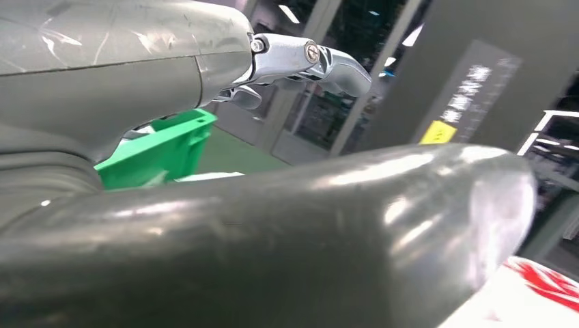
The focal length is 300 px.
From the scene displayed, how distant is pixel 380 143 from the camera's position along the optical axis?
0.332 m

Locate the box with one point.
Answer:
(171,146)

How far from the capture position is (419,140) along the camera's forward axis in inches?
12.61
